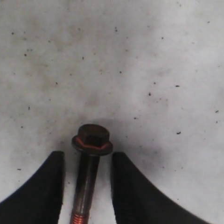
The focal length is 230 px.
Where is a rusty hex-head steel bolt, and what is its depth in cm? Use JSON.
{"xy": [87, 182], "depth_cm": 12.1}
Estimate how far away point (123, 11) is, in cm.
11.2
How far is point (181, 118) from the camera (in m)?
0.12
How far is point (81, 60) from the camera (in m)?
0.12
